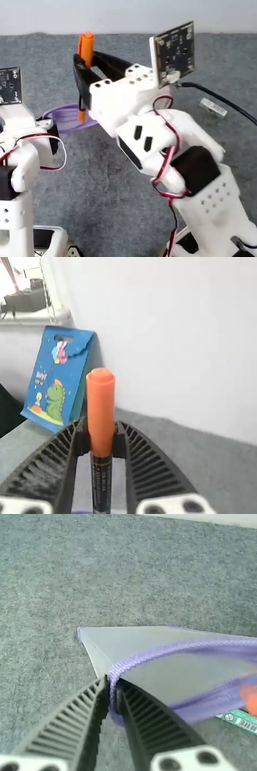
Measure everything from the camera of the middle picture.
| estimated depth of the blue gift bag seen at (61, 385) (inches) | 24.4 |
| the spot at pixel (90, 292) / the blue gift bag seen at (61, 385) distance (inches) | 9.5 |
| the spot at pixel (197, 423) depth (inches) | 21.6 |
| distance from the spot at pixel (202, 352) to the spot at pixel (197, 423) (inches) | 6.8 |
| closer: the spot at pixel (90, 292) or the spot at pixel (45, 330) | spot at pixel (90, 292) |
